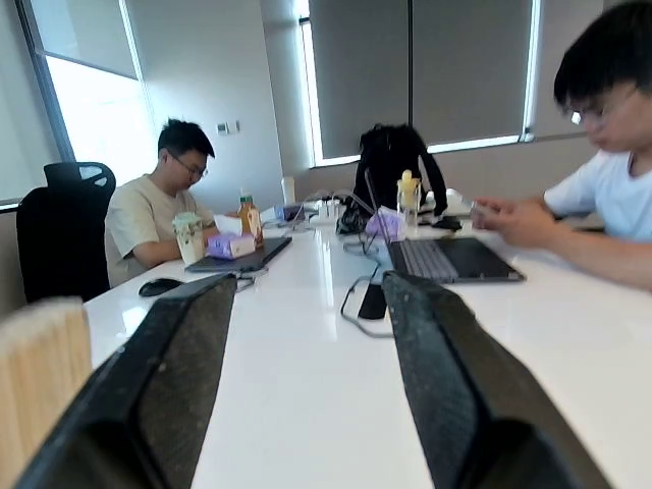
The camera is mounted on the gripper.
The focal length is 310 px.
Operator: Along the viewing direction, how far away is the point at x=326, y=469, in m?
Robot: The point at x=326, y=469 sits 0.28 meters from the camera.
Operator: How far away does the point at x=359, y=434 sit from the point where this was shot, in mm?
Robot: From the lens, the point at x=359, y=434 is about 307 millimeters away.
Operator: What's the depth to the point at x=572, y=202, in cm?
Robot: In this image, the depth of the point at x=572, y=202 is roughly 82 centimeters.
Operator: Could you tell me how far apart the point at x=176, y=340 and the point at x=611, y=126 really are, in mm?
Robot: The segment joining the point at x=176, y=340 and the point at x=611, y=126 has a length of 770 millimeters.
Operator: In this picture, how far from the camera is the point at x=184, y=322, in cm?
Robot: From the viewpoint of this photo, the point at x=184, y=322 is 7 centimeters away.
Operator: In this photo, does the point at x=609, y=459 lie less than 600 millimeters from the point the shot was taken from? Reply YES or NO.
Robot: YES
